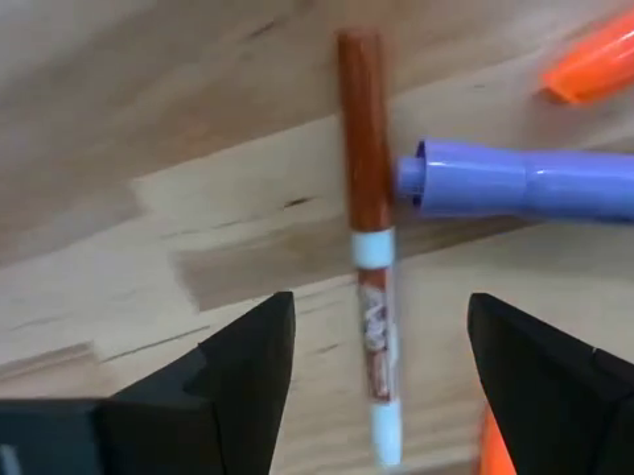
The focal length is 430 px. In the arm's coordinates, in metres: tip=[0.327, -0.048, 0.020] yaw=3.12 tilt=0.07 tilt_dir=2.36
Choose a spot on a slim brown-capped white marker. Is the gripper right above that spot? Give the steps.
Slim brown-capped white marker: at (369, 304)
Where the gripper would land: (384, 292)
Offset right in the picture ≈ -0.004 m
Offset up in the picture ≈ -0.004 m
Picture right, in the arm's axes = (cos(yaw), sin(yaw)) = (cos(3.12), sin(3.12)) = (-1.000, 0.022)
Picture up, in the arm's axes = (-sin(yaw), cos(yaw)) = (-0.022, -1.000)
Move = offset right × picture right + offset up × picture up = -0.004 × (-1.000, 0.022) + (-0.004) × (-0.022, -1.000) = (0.004, 0.004) m
Goal = tip + move = (0.327, -0.048) + (0.004, 0.004) = (0.331, -0.044) m
Distance to move = √(0.004² + 0.004²) = 0.006 m
Lined up (within 0.02 m)? 0.006 < 0.02, so yes
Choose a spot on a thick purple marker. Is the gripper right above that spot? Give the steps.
Thick purple marker: at (585, 189)
Where the gripper would land: (384, 292)
Offset right in the picture ≈ 0.045 m
Offset up in the picture ≈ 0.032 m
Picture right, in the arm's axes = (cos(yaw), sin(yaw)) = (cos(3.12), sin(3.12)) = (-1.000, 0.022)
Picture up, in the arm's axes = (-sin(yaw), cos(yaw)) = (-0.022, -1.000)
Move = offset right × picture right + offset up × picture up = 0.045 × (-1.000, 0.022) + 0.032 × (-0.022, -1.000) = (-0.046, -0.031) m
Goal = tip + move = (0.327, -0.048) + (-0.046, -0.031) = (0.281, -0.079) m
Distance to move = √((-0.046)² + (-0.031)²) = 0.055 m
Lined up (within 0.02 m)? 0.055 ≥ 0.02, so no
